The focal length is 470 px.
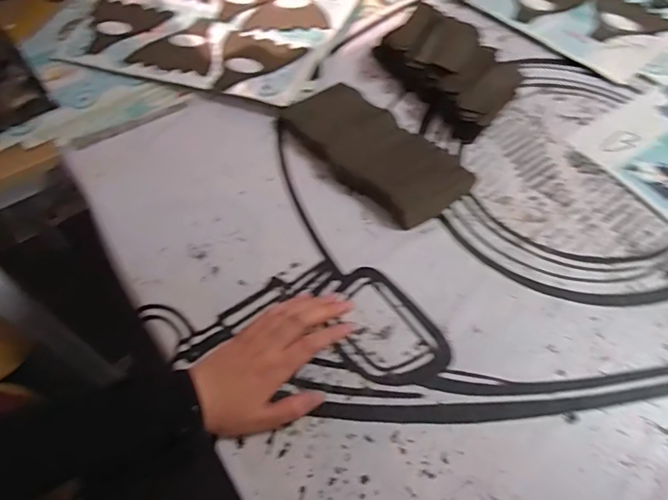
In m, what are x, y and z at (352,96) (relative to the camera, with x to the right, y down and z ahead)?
(0.024, -0.197, 0.606)

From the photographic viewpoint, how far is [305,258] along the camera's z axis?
1.651 feet

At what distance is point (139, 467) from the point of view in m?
0.661

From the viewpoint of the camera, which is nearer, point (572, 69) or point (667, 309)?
point (667, 309)

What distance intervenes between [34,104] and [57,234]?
89.6cm

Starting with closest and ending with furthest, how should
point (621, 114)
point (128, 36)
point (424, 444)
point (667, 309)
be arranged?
1. point (424, 444)
2. point (667, 309)
3. point (621, 114)
4. point (128, 36)

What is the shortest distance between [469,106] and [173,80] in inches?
15.71

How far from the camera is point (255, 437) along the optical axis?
0.405 meters

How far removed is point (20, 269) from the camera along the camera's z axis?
4.418ft

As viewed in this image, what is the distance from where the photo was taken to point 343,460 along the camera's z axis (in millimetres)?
393

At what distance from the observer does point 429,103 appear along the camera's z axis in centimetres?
62.7

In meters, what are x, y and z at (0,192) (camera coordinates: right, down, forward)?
(-0.419, -0.073, 0.594)

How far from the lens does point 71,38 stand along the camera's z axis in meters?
0.703

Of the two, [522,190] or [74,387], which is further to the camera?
[74,387]

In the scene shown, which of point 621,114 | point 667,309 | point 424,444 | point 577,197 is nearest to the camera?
point 424,444

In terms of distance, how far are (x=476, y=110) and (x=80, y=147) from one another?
49.1cm

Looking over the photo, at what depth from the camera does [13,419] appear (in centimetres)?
59.7

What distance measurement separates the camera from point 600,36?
2.269 feet

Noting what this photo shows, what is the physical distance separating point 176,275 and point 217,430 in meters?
0.179

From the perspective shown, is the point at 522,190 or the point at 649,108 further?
the point at 649,108

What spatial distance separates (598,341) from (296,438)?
0.294m

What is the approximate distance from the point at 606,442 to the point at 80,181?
0.610 meters

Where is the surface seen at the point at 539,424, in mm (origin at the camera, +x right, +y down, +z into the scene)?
(176, 150, 405)
